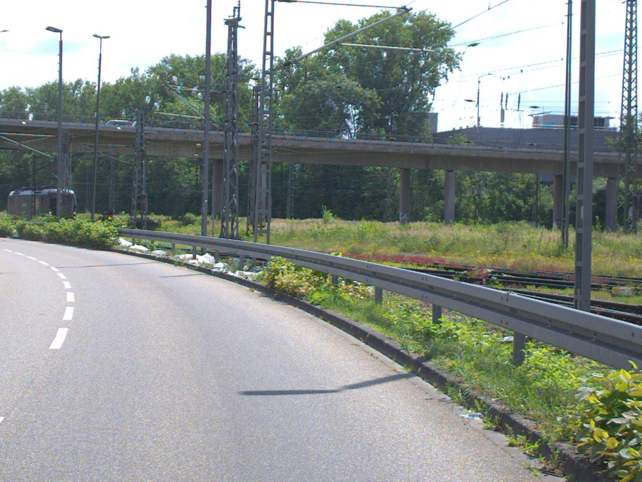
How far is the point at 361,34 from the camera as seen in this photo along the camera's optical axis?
40652 millimetres

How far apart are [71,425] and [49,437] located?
0.53 meters

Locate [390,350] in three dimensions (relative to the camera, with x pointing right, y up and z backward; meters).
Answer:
(0.76, -1.18, -17.12)

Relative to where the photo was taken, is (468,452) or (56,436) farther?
(56,436)

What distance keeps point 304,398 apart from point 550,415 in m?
2.97

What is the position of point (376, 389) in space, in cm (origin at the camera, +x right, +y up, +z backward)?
(48, -127, -1354)

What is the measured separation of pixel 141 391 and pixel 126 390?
5.7 inches

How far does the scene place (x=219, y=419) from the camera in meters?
11.5

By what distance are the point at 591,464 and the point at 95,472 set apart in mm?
2877

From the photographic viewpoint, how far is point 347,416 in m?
11.8

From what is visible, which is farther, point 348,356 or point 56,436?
point 348,356

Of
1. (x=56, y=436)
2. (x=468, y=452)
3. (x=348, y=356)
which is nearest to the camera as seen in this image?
(x=468, y=452)

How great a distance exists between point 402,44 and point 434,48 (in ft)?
3.12

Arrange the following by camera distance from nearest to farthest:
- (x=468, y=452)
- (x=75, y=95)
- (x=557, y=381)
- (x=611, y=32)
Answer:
(x=468, y=452)
(x=557, y=381)
(x=611, y=32)
(x=75, y=95)

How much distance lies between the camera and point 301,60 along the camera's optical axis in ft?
132

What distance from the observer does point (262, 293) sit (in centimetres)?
2812

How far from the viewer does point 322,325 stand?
807 inches

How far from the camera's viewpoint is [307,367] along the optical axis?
15.4m

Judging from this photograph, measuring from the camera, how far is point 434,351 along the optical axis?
1556 cm

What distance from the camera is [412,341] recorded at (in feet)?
55.2

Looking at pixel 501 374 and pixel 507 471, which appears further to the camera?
pixel 501 374

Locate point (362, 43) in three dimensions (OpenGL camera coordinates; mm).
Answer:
(1078, 5107, -40851)

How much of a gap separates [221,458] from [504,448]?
1.88 meters
